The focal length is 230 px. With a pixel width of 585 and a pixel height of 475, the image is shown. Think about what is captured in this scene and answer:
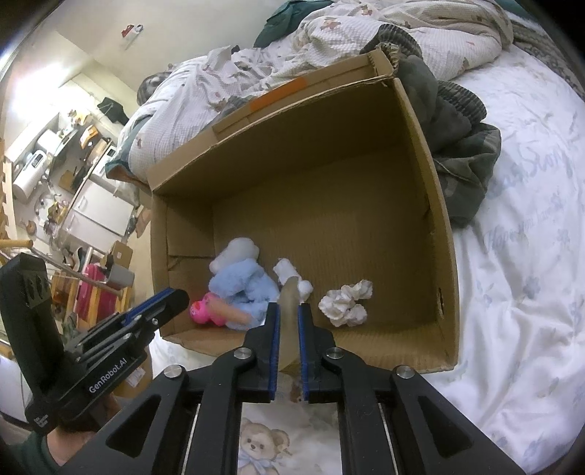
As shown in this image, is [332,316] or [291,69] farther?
[291,69]

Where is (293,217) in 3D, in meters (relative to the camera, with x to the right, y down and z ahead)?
(0.003, -0.040, 0.251)

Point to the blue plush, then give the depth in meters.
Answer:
(241, 285), 0.242 meters

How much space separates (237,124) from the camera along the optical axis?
32.4cm

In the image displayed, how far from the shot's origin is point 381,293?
0.198 metres

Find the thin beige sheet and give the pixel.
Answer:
(289, 314)

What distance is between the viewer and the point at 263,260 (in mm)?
269

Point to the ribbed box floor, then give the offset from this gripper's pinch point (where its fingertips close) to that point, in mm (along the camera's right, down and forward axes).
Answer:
[347,234], offset (55, -56, 90)

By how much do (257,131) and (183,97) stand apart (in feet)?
1.819

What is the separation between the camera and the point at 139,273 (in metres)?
1.586

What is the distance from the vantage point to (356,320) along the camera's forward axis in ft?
0.638

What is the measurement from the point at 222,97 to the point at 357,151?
1.746 feet

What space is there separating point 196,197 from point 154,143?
0.994 feet

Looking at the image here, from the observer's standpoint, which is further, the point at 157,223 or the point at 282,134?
the point at 157,223

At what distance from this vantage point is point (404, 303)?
0.186 meters

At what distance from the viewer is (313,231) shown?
0.238m

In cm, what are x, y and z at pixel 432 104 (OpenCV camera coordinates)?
(13.8, -14.5, 15.0)

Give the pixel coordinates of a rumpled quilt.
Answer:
[329,40]

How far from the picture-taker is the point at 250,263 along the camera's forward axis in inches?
9.62

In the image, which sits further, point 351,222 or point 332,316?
point 351,222

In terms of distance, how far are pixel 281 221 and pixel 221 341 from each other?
0.487 feet
